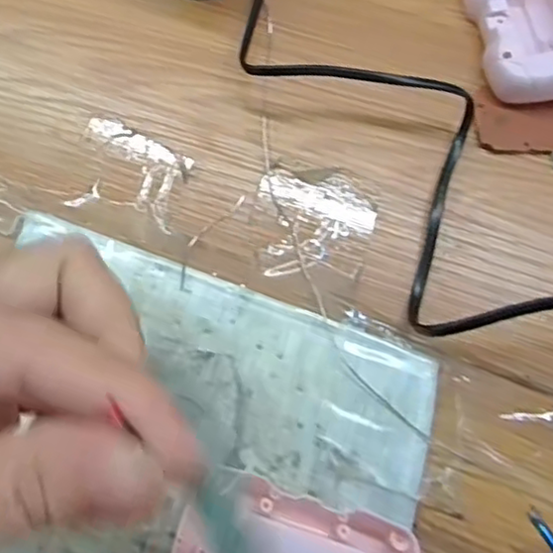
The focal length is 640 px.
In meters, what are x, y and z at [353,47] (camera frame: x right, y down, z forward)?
(0.043, -0.128, 0.343)

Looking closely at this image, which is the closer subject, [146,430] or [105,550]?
[146,430]

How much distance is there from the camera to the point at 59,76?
0.322m

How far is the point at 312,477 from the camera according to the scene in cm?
29.0

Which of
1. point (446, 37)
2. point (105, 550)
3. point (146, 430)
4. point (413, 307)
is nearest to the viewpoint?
point (146, 430)

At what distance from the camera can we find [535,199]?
328 mm

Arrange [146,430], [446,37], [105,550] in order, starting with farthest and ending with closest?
1. [446,37]
2. [105,550]
3. [146,430]

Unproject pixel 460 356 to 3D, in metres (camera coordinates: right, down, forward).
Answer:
(0.081, 0.031, 0.311)

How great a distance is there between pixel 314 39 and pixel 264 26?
29 mm

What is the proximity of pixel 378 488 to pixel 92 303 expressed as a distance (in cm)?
17.5

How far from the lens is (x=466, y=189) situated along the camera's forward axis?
12.83 inches

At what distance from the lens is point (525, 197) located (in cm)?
32.8

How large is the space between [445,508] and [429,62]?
21.2 cm

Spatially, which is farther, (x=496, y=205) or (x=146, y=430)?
(x=496, y=205)

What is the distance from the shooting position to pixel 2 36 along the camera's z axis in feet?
1.069

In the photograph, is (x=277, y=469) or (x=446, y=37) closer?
(x=277, y=469)

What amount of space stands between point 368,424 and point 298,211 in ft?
0.321

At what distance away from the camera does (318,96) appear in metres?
0.333

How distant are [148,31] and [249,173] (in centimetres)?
10.2

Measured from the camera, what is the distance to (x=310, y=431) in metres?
0.293

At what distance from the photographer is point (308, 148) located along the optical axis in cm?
32.5

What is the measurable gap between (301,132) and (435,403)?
139mm

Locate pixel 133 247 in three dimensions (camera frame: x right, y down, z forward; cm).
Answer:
(-6.8, -1.5, 30.1)
